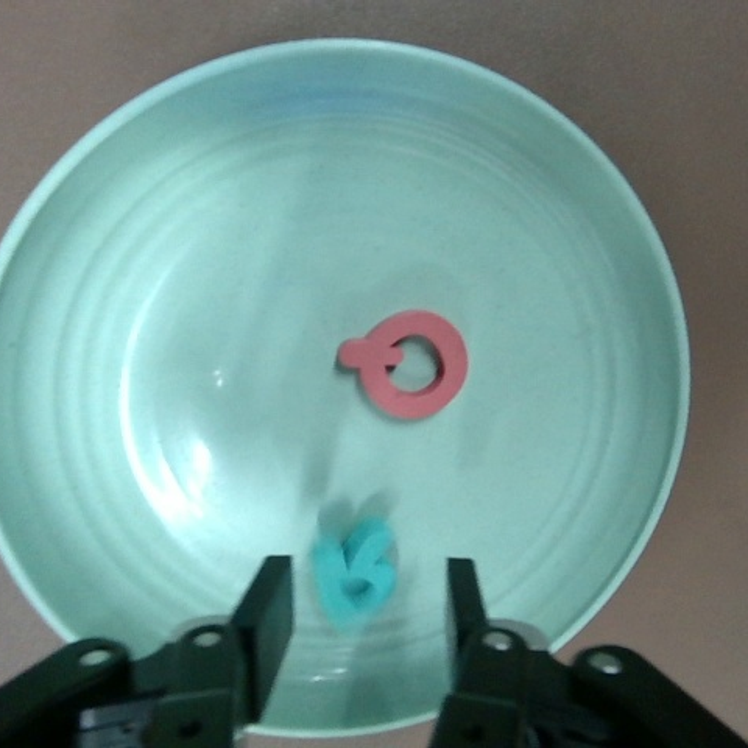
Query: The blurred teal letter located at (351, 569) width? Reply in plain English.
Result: Roughly 1.0 inches.
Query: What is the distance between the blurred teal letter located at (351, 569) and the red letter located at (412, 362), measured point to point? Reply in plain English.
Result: About 2.7 inches apart.
